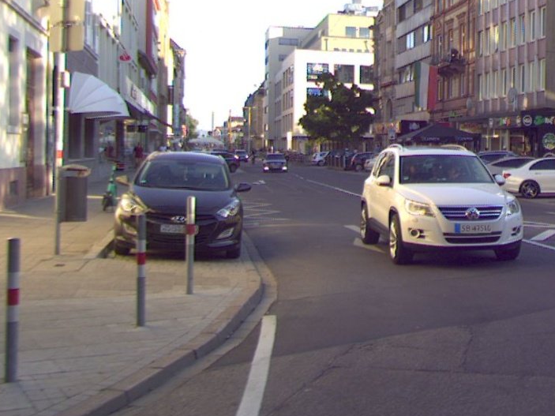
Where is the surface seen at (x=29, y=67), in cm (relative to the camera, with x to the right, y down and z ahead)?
(-645, -365, 2255)

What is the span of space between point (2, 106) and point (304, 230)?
7.22 meters

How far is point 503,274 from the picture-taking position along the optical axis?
924 cm

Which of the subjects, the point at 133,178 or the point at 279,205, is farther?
the point at 279,205

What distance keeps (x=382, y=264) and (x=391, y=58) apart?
69182mm

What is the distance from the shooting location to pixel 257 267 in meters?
10.8

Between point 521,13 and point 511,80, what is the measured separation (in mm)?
3993

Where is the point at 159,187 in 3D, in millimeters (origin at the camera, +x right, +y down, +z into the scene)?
(-1642, -293, 11896)

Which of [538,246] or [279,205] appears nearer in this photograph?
[538,246]

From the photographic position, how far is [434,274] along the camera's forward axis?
952 cm

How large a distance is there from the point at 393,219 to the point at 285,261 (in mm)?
1606

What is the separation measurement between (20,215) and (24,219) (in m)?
0.96

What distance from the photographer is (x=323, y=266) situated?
34.2 ft

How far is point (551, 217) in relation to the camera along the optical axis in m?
17.0

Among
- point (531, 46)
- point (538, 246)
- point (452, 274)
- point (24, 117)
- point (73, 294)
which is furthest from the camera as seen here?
point (531, 46)

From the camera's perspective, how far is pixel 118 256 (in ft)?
37.7

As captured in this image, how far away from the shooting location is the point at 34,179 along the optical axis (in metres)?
22.9

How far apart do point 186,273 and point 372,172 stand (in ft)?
17.2

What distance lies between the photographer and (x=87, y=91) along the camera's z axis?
89.9 feet

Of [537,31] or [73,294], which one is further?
[537,31]

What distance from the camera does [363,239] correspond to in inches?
530

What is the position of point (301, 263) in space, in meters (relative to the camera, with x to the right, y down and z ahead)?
(0.36, 0.72, 10.90)

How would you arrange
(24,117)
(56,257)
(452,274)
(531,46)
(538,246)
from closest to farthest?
(452,274), (56,257), (538,246), (24,117), (531,46)
